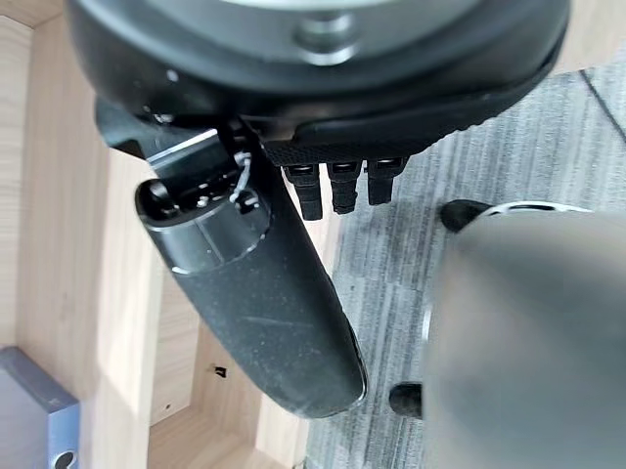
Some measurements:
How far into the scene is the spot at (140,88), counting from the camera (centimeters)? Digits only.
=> 4.8
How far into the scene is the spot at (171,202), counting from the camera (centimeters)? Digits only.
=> 6.2
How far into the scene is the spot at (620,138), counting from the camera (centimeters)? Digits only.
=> 47.1
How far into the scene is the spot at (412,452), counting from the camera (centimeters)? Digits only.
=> 63.4
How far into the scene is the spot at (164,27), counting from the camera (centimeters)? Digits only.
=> 4.0
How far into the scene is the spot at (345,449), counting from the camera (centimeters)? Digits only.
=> 70.6
